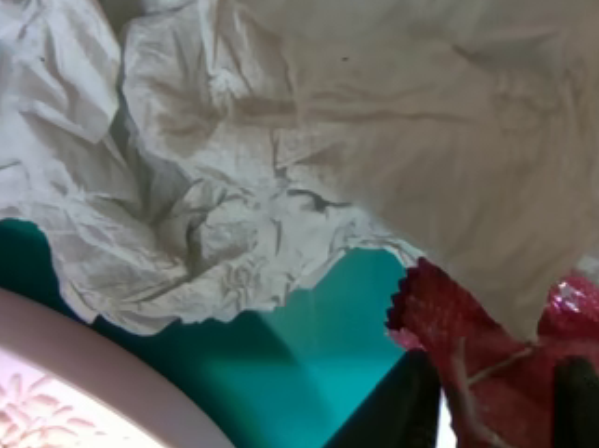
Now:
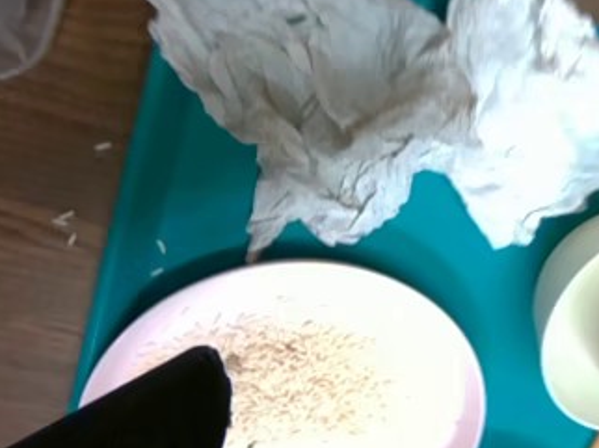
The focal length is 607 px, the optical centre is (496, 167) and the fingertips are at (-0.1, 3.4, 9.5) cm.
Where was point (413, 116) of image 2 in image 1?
[373, 170]
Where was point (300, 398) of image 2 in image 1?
out of view
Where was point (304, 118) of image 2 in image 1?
[152, 8]
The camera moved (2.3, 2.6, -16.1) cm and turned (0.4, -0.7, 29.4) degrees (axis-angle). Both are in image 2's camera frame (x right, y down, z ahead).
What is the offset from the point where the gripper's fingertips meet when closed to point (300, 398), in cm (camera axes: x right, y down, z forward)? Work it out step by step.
In image 1: out of view, so can't triangulate
Depth by eye ≈ 29.2 cm
Right of the camera = (x - centre x) × depth / focal length = (300 - 496) × 29.2 / 607 = -9.4 cm
Down from the camera = (y - centre y) × depth / focal length = (398 - 167) × 29.2 / 607 = 11.1 cm
From the fingertips = (right, down, depth) - fingertips = (-9.4, 11.1, 29.2) - (-0.1, 3.4, 9.5) = (-9.3, 7.7, 19.7) cm
Between the fingers? no
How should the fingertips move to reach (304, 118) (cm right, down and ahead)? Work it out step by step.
In image 1: (152, 8)
Lens distortion: small
Without the rotation = (152, 8) rotated by (-0.4, 0.7, -29.4) degrees = (129, 199)
Shift in x = 129 - 304 = -175 px
Pixels from centre = 129 - 496 = -367 px
Depth = (focal length × move right - pixels from centre × move ahead) / shift = (607 × 2.3 - (-367) × (-16.1)) / (-175) = (1396.1 - 5908.7) / (-175) = -4512.6 / (-175) = 25.8 cm
Right of the camera = (x - centre x) × depth / focal length = (304 - 496) × 25.8 / 607 = -8.2 cm
Down from the camera = (y - centre y) × depth / focal length = (118 - 167) × 25.8 / 607 = -2.1 cm
From the fingertips = (right, down, depth) - fingertips = (-8.2, -2.1, 25.8) - (-0.1, 3.4, 9.5) = (-8.1, -5.5, 16.3) cm
Between the fingers? no
